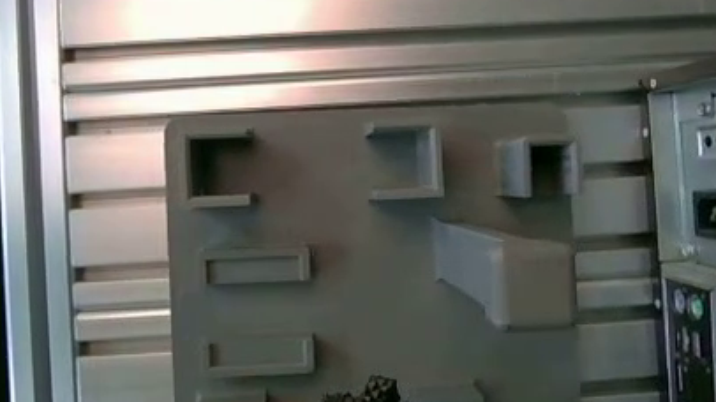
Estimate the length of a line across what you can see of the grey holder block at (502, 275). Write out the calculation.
Physical span ≈ 3.1 cm
Edge pixels: (494, 325), (509, 235)
Span in pixels = sqrt((509 - 494)^2 + (325 - 235)^2) = 91 px
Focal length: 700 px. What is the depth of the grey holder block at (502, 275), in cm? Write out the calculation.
Depth = focal length * physical span / span in pixels = 700 * 3.1 / 91 = 23.8 cm
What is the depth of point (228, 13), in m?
0.384
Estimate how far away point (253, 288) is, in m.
0.371
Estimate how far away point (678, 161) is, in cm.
37.1
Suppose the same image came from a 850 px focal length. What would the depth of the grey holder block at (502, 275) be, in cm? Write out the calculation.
Depth = focal length * physical span / span in pixels = 850 * 3.1 / 91 = 29.0 cm
